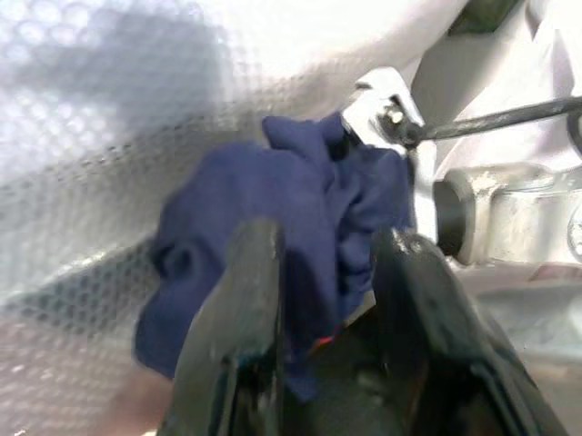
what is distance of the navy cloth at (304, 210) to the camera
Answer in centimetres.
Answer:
About 13.9 centimetres
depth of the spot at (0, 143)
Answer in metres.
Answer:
About 0.157 metres
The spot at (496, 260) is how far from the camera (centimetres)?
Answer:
About 20.4 centimetres
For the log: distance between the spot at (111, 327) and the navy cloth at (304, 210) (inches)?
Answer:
About 6.7 inches
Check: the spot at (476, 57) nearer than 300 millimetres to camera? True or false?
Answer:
False
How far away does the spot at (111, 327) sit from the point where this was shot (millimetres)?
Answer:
About 235 millimetres
